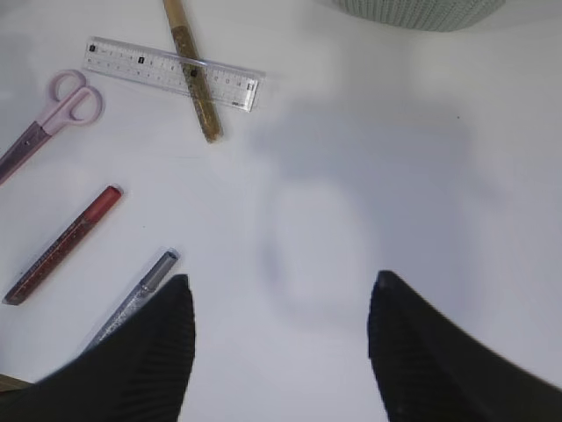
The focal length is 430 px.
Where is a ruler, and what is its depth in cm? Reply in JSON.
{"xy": [154, 68], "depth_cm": 36.1}
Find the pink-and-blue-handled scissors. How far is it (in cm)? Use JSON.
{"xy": [59, 113], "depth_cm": 36.9}
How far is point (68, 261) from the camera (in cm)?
36.6
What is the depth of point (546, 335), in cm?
31.1
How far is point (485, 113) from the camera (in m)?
0.327
